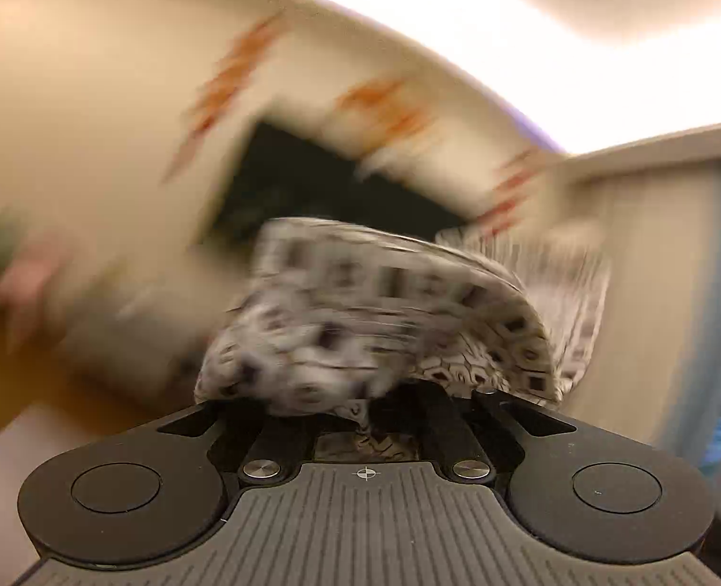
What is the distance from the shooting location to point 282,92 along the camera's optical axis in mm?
1789

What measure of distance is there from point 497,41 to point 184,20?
199.9 centimetres

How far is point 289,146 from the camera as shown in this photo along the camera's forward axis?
1.752 meters

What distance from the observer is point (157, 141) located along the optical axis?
65.75 inches

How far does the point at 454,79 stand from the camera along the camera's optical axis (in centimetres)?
197.4

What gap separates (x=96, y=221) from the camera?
164.6 centimetres

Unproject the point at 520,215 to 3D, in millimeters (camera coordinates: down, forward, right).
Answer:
(-531, 2238, 1103)

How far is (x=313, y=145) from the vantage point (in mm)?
1778

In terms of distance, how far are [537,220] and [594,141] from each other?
81.8 cm

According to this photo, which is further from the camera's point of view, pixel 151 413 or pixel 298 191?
pixel 298 191

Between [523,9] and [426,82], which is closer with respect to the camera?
[523,9]

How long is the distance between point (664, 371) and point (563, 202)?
4.932 ft

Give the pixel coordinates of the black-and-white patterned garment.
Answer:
(377,328)

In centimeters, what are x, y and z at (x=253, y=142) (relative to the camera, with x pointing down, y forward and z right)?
(-79.5, 170.9, -57.2)

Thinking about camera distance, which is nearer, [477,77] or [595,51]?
[595,51]

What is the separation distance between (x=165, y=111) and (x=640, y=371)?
309.4cm

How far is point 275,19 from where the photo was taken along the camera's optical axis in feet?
5.546

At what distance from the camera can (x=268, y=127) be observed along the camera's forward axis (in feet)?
5.628
